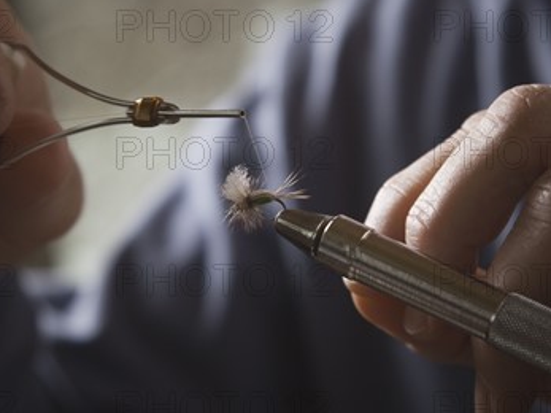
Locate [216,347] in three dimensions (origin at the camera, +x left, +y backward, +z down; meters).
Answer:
(0.04, -0.67, 0.10)

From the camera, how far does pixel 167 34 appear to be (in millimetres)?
785

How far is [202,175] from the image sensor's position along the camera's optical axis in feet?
2.19

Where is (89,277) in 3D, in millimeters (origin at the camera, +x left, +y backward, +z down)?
(146, -725, 56)

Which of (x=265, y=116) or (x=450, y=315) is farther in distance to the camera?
(x=265, y=116)

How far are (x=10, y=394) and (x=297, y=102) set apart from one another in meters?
0.29

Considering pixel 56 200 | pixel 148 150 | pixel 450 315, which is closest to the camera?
pixel 450 315

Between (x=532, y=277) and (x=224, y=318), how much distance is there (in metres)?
0.40

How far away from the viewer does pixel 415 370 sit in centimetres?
62

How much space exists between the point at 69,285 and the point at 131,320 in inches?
3.3

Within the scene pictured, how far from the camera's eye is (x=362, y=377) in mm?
657

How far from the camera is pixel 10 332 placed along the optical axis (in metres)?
0.63

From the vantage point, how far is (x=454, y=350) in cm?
35

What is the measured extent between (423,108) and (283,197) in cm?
29

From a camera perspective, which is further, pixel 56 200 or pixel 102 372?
pixel 102 372

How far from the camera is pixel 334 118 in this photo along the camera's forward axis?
0.67 m

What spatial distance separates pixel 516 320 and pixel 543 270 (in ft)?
0.16

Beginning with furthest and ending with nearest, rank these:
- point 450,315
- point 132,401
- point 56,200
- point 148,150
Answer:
point 148,150 → point 132,401 → point 56,200 → point 450,315

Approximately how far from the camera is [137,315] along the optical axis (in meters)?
0.67

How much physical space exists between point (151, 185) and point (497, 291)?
2.03ft

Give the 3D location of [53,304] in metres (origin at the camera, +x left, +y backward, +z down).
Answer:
(0.17, -0.72, 0.08)

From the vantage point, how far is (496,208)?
314mm
